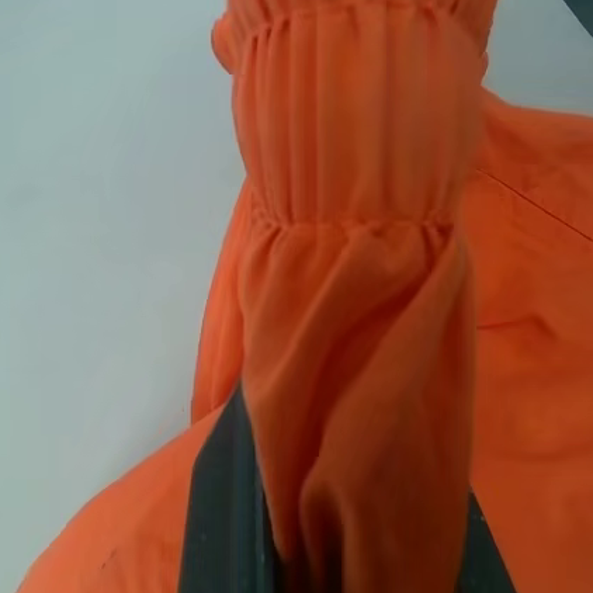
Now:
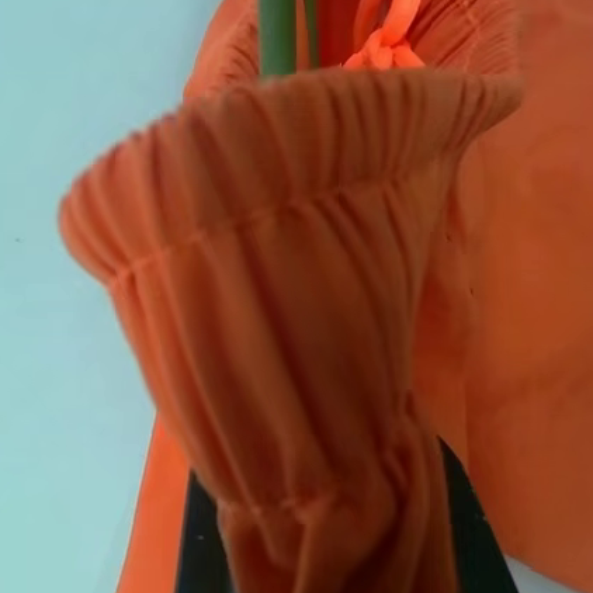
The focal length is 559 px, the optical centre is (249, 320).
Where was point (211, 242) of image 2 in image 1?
moved
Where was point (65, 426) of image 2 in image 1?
[57, 389]
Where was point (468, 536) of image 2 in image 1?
on the gripper
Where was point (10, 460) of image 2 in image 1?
out of view
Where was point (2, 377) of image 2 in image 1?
[2, 331]
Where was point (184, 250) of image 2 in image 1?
moved
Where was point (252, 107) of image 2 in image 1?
moved
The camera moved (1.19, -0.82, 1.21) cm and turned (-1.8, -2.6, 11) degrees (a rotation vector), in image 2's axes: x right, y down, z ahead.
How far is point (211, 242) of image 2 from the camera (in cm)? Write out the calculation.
Same point in image 1: it moved, so can't triangulate
Depth by eye ~ 6.9 cm
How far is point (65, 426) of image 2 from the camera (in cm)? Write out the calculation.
Same point in image 1: (57, 389)
Lens distortion: small
Without the rotation = (57, 389) rotated by (1.8, 2.6, -11) degrees = (100, 403)
Parallax in x = 100 - 65 = 35 px
Pixels from centre = 100 - 249 = -149 px
Depth = (focal length * move right - pixels from centre * move ahead) / parallax = (559 * 1.19 - (-149) * 1.21) / 35 = (665.21 - (-180.29)) / 35 = 845.5 / 35 = 24.2 cm
